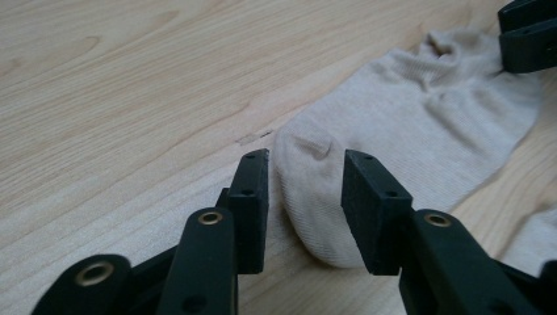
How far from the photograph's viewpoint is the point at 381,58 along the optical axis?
17.1 centimetres

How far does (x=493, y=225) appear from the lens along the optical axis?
12.0 centimetres

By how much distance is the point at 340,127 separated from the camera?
142 mm

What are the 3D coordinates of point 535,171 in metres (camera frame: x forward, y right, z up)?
(0.135, 0.123, -0.006)

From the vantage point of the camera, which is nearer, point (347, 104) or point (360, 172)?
point (360, 172)

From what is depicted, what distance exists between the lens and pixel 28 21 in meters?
0.17

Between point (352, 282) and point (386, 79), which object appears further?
point (386, 79)

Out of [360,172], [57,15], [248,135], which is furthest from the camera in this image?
[57,15]

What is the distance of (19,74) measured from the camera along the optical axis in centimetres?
15.3

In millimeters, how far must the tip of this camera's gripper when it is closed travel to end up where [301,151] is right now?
11

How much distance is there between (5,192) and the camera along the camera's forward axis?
0.12 m

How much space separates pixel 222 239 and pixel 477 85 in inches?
6.78

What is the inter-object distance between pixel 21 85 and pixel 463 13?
0.28 m

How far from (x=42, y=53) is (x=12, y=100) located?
3.6 centimetres

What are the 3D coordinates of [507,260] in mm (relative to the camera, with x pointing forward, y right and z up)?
(110, 89, -40)

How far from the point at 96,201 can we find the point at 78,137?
0.04 metres

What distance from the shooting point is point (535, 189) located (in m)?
0.13

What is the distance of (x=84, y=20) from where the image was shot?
0.18 m

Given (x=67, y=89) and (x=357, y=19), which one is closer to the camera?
(x=67, y=89)

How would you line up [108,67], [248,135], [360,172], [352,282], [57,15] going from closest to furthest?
1. [360,172]
2. [352,282]
3. [248,135]
4. [108,67]
5. [57,15]

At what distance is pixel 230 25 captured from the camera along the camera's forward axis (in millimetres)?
182

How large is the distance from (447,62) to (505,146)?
0.06m

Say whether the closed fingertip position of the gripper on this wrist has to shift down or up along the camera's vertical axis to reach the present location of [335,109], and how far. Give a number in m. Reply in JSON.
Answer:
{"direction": "up", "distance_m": 0.033}

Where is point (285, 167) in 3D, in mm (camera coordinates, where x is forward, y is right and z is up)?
(112, 3, -4)

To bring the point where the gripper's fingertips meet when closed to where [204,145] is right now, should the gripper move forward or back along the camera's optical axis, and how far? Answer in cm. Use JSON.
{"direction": "forward", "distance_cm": 2.1}

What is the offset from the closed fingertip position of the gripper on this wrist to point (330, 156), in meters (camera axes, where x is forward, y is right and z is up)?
(0.004, 0.012, 0.008)

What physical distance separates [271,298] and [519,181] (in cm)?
12.5
